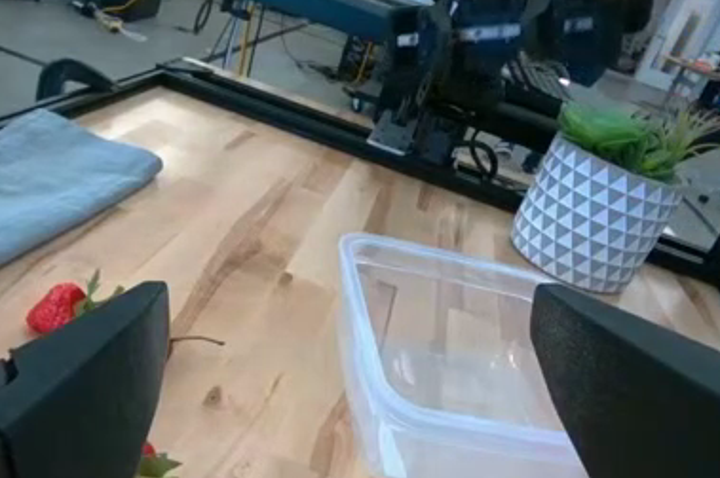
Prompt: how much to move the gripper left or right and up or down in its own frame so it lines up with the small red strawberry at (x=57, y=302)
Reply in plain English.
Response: Aligning the claw with the small red strawberry at (x=57, y=302) in the gripper frame takes 13.8 centimeters to the left and 10.6 centimeters down.

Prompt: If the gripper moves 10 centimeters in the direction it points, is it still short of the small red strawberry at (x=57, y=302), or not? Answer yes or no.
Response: Yes

